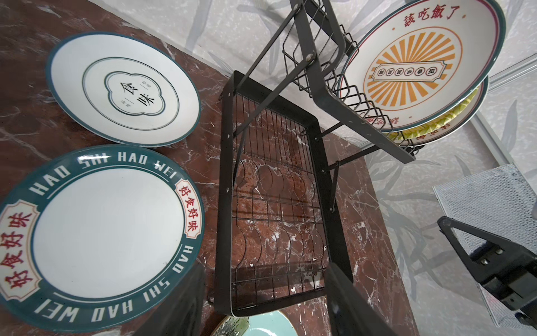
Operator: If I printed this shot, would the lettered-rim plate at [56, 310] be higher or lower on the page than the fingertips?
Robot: lower
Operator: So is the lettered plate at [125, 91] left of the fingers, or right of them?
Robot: left
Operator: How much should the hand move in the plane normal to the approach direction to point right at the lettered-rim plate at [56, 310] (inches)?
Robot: 8.0 left / 4.3 down
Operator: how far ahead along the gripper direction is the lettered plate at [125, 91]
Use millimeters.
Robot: 265
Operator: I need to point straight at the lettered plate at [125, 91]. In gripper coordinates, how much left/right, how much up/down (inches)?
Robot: 9.1 left / 2.1 up
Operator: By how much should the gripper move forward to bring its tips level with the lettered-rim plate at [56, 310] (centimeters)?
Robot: 4.0
